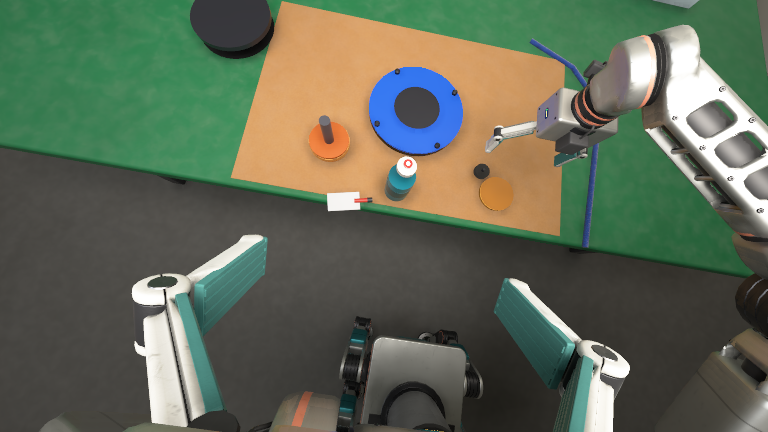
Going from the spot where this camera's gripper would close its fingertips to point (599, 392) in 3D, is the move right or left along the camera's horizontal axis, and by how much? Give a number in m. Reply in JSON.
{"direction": "right", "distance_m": 0.076}

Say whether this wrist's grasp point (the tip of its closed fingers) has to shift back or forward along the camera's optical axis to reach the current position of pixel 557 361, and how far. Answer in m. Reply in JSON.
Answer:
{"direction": "back", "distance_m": 0.052}

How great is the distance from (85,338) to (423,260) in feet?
5.406

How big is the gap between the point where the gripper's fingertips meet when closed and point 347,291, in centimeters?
130.5

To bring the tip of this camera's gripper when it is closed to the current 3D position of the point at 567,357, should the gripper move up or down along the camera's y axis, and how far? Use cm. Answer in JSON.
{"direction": "down", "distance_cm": 2.3}

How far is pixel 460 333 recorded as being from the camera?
1419 millimetres

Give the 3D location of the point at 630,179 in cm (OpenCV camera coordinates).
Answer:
(77.2, -11.4, 85.6)

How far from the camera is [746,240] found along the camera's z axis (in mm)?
324

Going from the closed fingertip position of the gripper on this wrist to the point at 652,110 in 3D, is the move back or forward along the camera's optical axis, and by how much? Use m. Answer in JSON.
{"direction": "forward", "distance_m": 0.171}

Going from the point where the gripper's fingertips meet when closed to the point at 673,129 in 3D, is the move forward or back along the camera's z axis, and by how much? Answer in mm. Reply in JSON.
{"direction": "forward", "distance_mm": 147}

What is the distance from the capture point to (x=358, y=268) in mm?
1437

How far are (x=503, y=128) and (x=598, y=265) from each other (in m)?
1.503

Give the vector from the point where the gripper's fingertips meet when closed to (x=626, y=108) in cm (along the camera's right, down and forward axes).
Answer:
(30.3, -17.1, 17.4)

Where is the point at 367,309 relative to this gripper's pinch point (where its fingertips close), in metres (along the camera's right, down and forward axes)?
(-0.085, 0.443, 1.233)

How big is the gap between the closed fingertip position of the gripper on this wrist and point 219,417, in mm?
124

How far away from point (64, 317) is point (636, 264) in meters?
2.973

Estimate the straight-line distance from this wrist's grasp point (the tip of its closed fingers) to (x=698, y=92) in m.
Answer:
0.407

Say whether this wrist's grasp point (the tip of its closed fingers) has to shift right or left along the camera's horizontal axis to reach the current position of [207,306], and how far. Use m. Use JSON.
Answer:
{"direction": "left", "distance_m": 0.071}

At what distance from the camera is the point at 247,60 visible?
2.696ft

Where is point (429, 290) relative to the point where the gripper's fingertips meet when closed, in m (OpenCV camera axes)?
(0.240, 0.358, 1.278)
